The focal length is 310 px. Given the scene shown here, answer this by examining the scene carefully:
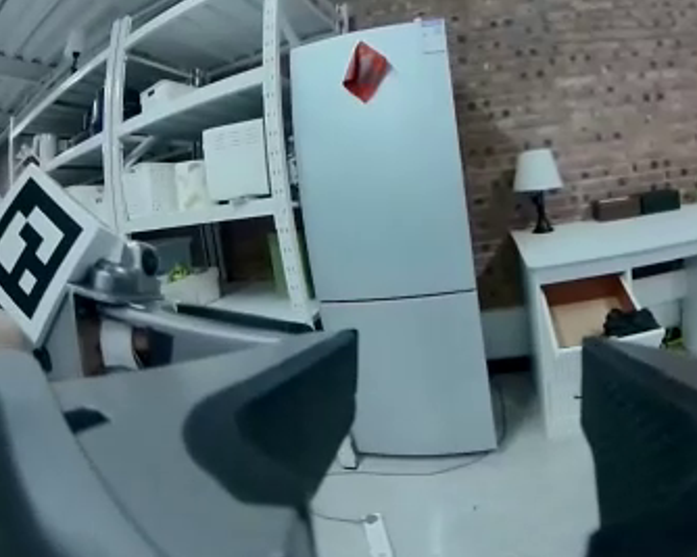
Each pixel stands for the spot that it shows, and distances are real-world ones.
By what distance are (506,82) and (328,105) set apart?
2.943 ft

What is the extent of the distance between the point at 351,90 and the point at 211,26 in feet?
3.020

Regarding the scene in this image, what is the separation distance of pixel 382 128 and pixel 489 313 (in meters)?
1.077

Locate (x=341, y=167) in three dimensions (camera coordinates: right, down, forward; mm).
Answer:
(-33, -326, 936)

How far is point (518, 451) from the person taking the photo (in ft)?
3.476

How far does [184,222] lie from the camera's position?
1.202 m

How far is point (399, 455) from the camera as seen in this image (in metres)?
1.237

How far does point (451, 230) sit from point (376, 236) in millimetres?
227

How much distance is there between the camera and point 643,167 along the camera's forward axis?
3.217ft

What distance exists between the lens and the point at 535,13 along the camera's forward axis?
3.135 feet

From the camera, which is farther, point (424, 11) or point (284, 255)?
point (424, 11)

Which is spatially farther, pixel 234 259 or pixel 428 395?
pixel 234 259

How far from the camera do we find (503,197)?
51.28 inches

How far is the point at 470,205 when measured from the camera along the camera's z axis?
1.377 m

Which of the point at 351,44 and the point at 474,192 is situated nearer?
the point at 351,44

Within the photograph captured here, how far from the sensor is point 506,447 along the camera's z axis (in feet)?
3.623

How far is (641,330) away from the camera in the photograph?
2.014 ft

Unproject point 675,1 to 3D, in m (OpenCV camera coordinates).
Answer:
(1.585, -1.348, 0.582)

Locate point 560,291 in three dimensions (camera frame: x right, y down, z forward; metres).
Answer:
(0.704, 0.082, 0.936)

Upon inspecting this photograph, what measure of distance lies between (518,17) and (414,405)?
176.3 cm

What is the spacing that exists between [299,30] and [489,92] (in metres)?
0.977
